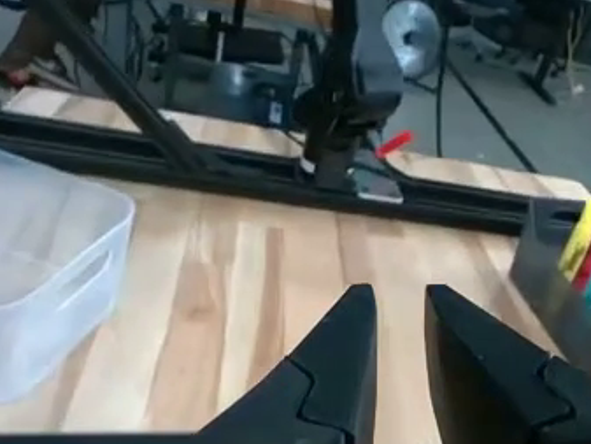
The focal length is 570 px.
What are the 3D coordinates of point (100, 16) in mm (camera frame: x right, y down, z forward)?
(-502, -535, 1540)

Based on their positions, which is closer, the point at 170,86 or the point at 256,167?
the point at 256,167

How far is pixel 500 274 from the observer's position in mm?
563

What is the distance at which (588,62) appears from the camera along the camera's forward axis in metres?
4.762

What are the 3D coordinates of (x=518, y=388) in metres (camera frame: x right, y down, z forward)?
(0.026, 0.019, 0.064)

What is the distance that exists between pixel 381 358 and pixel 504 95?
13.500 ft

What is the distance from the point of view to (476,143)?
3.214 meters

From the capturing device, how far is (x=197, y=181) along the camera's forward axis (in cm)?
58.8

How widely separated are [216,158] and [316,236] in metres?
0.132

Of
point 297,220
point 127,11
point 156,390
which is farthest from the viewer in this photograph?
point 127,11

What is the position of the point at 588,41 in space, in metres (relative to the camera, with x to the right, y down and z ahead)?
(2.524, -1.561, 4.648)

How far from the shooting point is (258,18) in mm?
1504

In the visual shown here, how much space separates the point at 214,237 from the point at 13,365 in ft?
0.718

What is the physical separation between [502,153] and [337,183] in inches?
110.86

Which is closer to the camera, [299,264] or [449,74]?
[299,264]

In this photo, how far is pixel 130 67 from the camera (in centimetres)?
156.6

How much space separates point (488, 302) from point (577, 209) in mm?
139

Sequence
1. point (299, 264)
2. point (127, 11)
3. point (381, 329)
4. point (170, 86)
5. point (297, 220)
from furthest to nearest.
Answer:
point (170, 86) > point (127, 11) > point (297, 220) > point (299, 264) > point (381, 329)

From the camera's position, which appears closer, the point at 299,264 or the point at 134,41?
the point at 299,264

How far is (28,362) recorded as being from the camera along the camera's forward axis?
1.151 ft

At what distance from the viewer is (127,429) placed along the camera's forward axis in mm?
351

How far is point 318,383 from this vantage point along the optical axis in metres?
0.068

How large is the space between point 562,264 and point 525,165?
2804 millimetres
